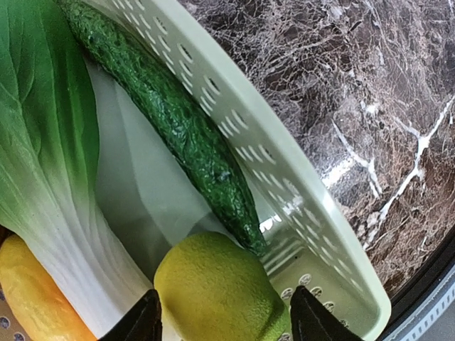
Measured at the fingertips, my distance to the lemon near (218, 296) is 0.5 centimeters.
